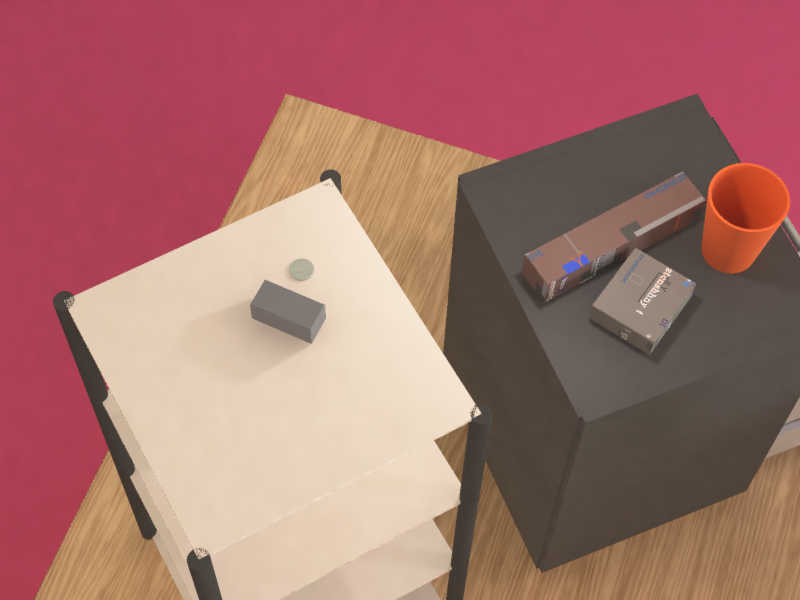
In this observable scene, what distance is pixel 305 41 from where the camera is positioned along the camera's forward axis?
3.311 m

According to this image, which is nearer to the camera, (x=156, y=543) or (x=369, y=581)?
(x=369, y=581)

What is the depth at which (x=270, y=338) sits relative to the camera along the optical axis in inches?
55.39

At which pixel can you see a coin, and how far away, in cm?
(301, 269), 144.0 cm

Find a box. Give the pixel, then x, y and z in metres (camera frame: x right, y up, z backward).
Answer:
(642, 300), at (0.247, -0.001, -1.574)

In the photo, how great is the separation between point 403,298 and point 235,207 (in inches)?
32.01

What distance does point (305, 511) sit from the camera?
5.060 feet

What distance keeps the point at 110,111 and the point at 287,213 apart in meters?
1.840

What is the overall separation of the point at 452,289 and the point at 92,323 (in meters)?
0.571

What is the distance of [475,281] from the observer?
5.734 ft

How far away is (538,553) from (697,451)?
25.9 centimetres

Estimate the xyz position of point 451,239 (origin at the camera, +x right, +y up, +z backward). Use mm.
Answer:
(72, 85, -2175)

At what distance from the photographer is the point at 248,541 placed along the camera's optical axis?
1527 millimetres

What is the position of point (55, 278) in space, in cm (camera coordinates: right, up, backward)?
(-67.4, 4.2, -302.4)

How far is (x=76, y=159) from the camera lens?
3158 mm

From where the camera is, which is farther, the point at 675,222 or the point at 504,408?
the point at 504,408

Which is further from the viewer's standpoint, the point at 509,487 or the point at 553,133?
the point at 553,133

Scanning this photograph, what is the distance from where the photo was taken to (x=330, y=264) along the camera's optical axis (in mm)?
1445

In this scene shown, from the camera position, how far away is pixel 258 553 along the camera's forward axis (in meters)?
1.521
